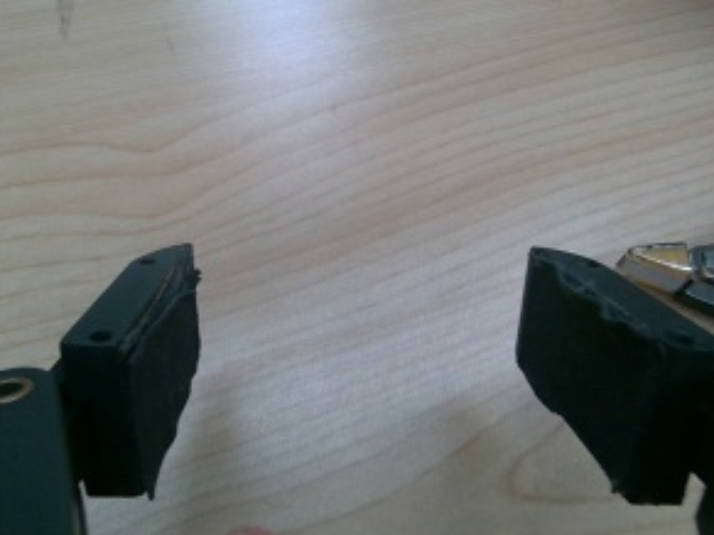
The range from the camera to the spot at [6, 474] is 0.049 metres.
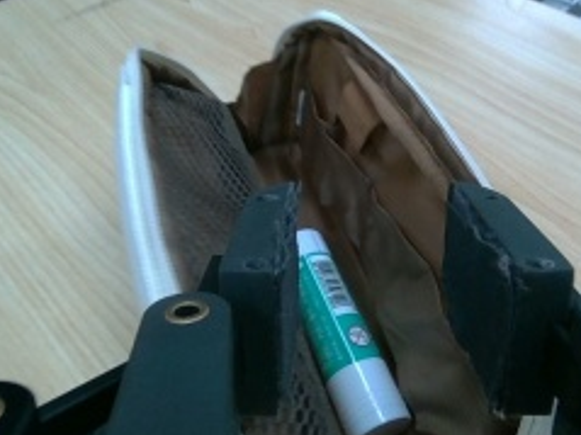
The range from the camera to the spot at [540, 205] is 0.280 metres.
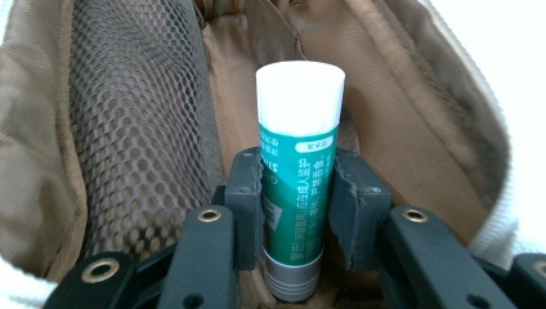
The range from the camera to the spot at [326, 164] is 0.086 metres.
